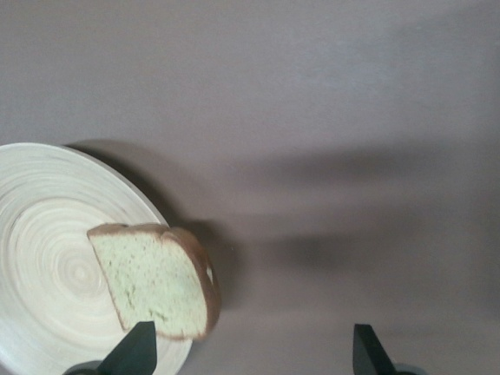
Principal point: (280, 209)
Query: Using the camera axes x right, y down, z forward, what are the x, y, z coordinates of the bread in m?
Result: [-0.110, 0.053, 0.302]
